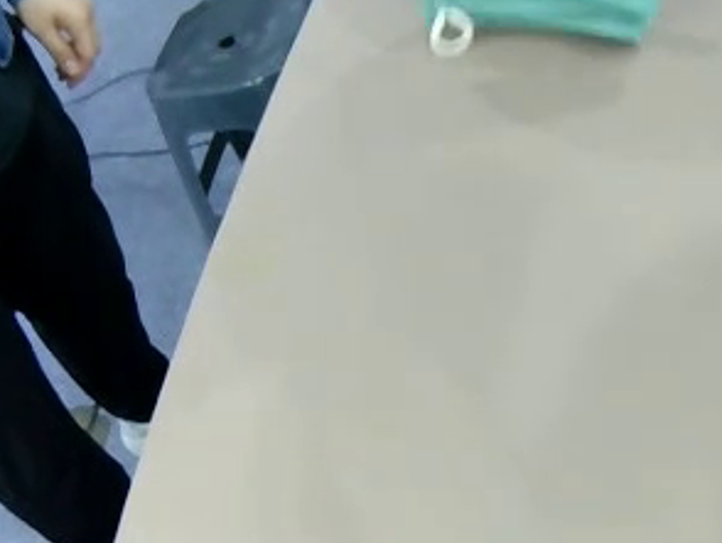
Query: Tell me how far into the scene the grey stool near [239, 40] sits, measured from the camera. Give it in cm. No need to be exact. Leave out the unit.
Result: 150
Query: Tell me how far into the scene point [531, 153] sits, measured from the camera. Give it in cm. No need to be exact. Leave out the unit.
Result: 54
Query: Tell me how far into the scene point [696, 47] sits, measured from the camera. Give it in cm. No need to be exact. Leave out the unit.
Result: 56
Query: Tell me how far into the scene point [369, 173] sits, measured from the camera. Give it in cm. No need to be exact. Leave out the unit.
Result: 56
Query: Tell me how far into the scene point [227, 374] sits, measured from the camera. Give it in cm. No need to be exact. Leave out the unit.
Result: 50
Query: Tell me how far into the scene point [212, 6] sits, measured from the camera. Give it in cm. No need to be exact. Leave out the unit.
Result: 159
